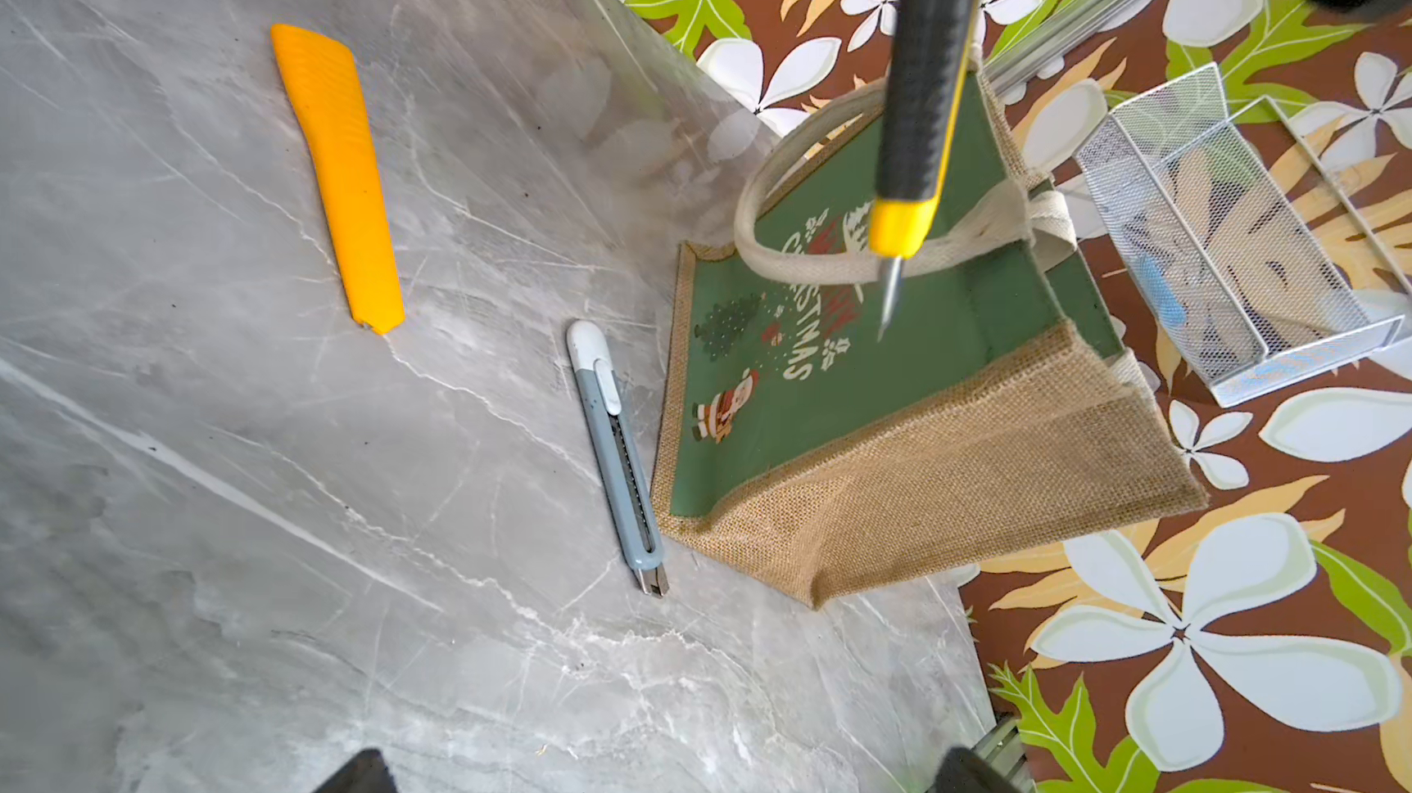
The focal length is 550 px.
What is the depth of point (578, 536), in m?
0.305
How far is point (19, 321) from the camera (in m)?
0.177
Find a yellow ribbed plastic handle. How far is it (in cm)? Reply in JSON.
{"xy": [318, 69], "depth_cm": 26.0}
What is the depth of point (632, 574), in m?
0.324
